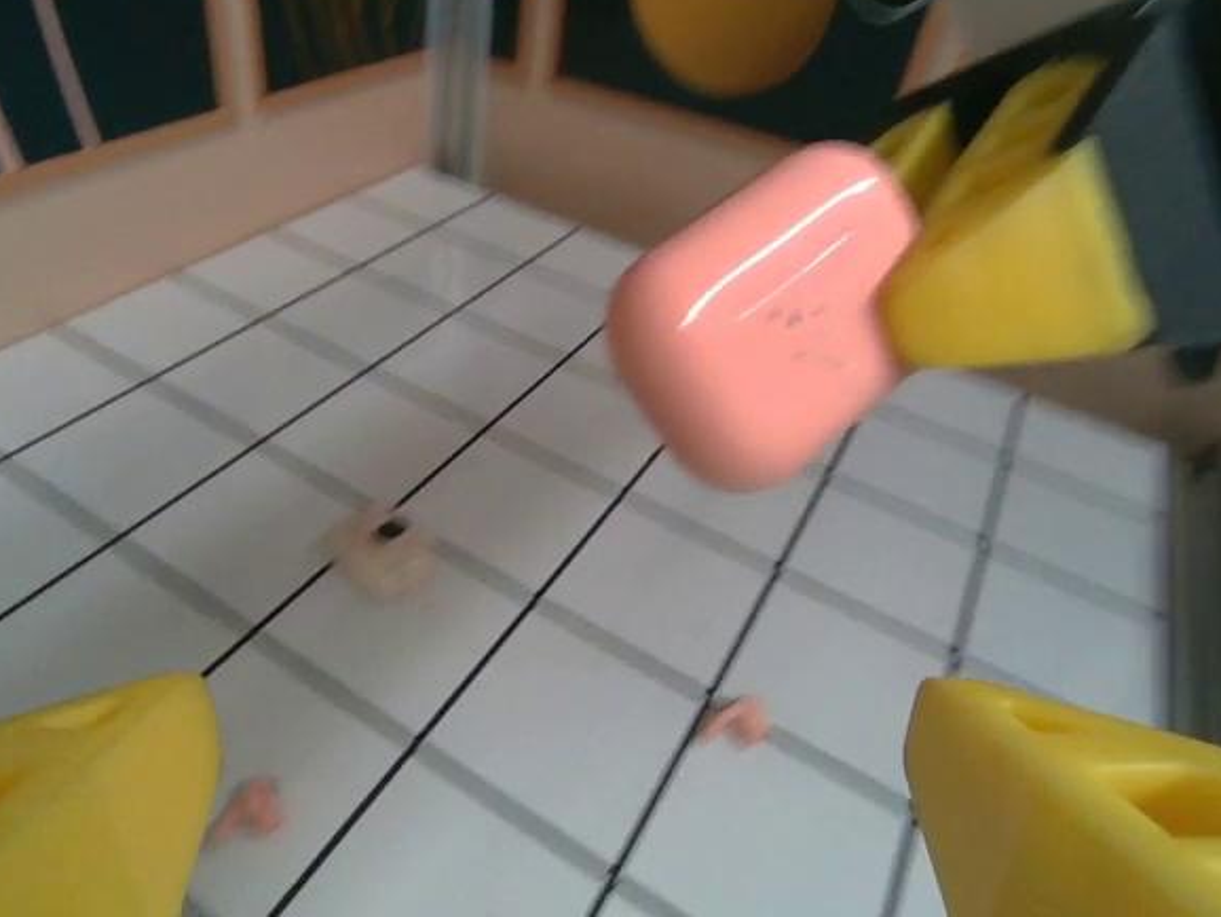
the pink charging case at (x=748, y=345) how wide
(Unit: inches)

~2.2 inches.

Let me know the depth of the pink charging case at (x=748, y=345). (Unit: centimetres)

~13.0 centimetres.

